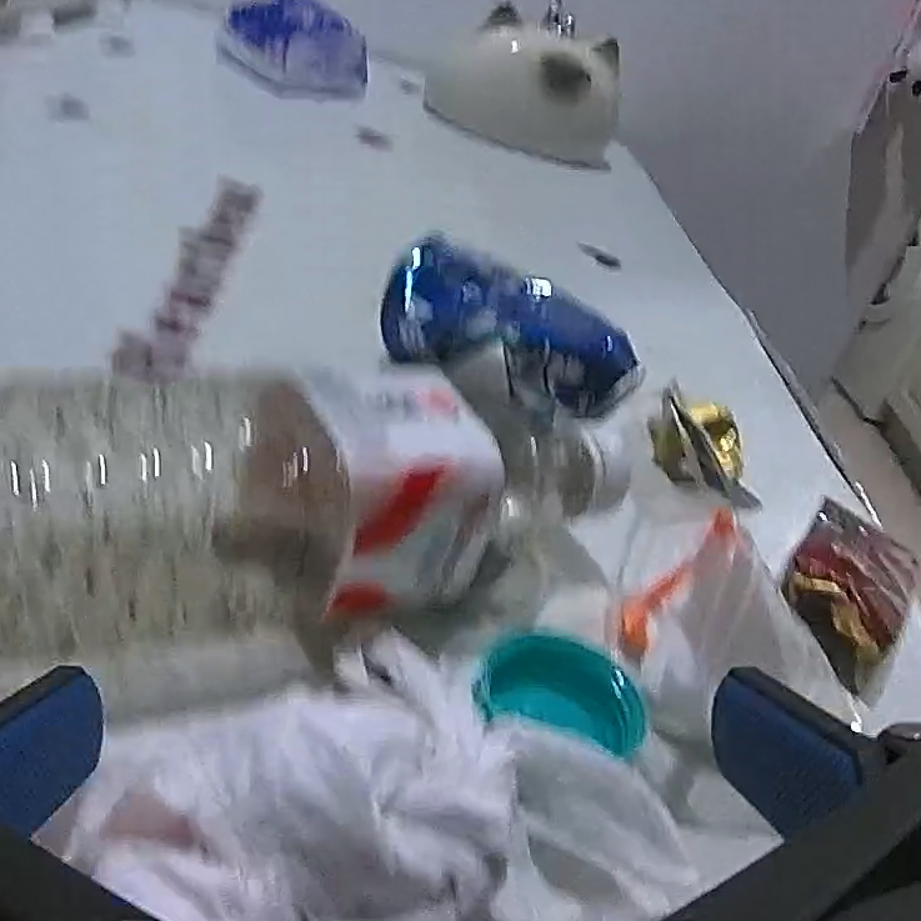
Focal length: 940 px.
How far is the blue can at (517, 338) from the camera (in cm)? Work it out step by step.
Real size: about 10.3 cm
Edge pixels: (386, 286), (634, 385)
Size in the image = sqrt((634 - 386)^2 + (385 - 286)^2) = 267 px
Distance = focal length * real size / size in the image = 940 * 10.3 / 267 = 36.3 cm
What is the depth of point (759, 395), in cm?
51.1
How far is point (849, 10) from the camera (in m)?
0.870
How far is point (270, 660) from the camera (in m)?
0.247
